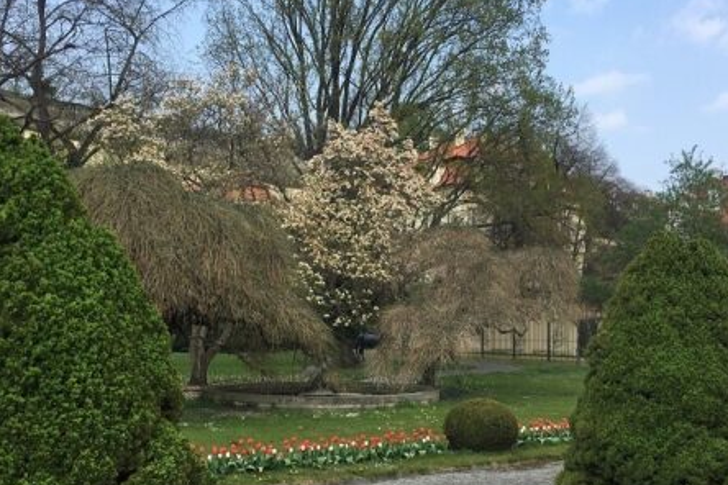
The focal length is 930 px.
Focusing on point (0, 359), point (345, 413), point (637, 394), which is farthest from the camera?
point (345, 413)

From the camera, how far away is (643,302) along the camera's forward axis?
6493 millimetres

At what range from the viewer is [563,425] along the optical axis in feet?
51.9

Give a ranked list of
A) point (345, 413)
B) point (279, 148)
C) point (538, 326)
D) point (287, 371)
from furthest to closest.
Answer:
1. point (538, 326)
2. point (279, 148)
3. point (287, 371)
4. point (345, 413)

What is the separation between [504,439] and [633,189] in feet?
173

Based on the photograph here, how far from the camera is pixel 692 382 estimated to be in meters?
6.01

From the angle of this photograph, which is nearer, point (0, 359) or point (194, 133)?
point (0, 359)

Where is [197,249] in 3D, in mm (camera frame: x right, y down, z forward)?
(-3334, 150, 18640)

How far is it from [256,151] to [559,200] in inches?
641

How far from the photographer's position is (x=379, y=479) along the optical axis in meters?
11.9

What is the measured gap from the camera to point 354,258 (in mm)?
27644

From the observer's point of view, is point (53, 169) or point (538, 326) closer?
point (53, 169)

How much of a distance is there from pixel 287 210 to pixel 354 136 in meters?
3.79

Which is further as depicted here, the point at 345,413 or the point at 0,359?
the point at 345,413

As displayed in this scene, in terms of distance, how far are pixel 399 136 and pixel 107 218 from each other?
15.4 meters

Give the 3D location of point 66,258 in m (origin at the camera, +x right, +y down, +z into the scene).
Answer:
(-1.17, 0.06, 3.67)

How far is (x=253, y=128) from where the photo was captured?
3005 centimetres

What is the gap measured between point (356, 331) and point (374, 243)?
138 inches

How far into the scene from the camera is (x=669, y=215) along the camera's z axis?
135 ft

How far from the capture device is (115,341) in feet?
11.8

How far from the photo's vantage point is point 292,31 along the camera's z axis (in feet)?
115

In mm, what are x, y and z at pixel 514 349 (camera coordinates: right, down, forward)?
(7356, 5266, 45376)

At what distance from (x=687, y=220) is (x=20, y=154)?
3973 centimetres
